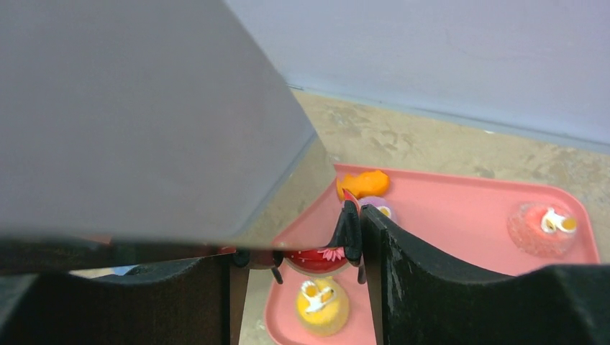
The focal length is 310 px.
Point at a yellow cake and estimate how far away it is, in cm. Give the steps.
Position in the image: (323, 302)
Endpoints: (296, 310), (348, 304)
Size in pixels = √((348 - 296)² + (310 - 304)²) = 52 px
Physical size ≈ 4.9 cm
Distance from the camera = focal length × physical size / size in pixels = 310 × 4.9 / 52 = 29.2 cm
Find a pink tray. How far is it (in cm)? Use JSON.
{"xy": [452, 208], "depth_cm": 35.4}
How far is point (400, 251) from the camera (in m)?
0.088
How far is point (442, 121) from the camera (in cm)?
43.1
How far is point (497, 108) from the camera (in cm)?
42.5
